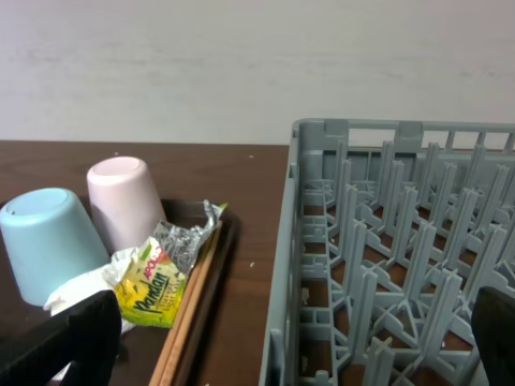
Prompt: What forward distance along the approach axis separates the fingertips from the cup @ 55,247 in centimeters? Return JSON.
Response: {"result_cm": 16.0}

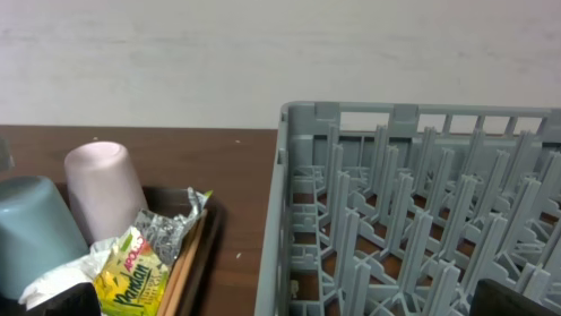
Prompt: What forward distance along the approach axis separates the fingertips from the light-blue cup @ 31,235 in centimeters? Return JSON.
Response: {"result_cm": 16.3}

